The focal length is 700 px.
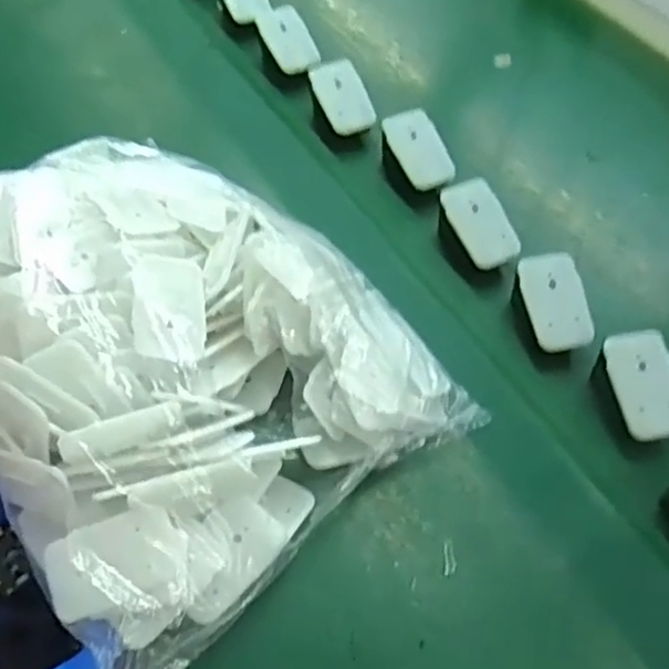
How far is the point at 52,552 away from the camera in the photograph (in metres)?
0.369

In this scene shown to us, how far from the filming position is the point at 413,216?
1.931 ft

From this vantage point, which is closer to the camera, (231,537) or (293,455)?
(231,537)

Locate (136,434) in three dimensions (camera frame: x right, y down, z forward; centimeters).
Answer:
(-11.3, 5.7, 39.7)

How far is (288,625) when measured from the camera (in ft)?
1.291

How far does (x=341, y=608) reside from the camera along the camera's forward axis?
1.312 ft

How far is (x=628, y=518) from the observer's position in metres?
0.458

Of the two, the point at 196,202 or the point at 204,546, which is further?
the point at 196,202

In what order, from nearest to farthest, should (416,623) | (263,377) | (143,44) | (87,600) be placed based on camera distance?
1. (87,600)
2. (416,623)
3. (263,377)
4. (143,44)

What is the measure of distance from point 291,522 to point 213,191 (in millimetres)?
247

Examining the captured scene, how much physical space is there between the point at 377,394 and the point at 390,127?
268 millimetres

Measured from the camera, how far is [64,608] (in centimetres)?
36.0

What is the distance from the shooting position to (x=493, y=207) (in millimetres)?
554

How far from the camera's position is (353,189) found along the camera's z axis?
0.602 meters

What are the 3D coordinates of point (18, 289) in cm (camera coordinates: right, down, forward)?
(-18.7, -2.7, 41.1)

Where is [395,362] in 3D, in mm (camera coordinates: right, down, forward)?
(38, 18, 445)

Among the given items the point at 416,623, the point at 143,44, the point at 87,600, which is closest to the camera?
the point at 87,600

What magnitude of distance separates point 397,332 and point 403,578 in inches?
6.10

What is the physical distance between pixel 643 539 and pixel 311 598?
218 mm

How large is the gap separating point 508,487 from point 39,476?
1.022 feet

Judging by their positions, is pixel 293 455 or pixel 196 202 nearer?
pixel 293 455

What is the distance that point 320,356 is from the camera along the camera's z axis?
44.7 centimetres

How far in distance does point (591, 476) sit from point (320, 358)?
0.200 metres
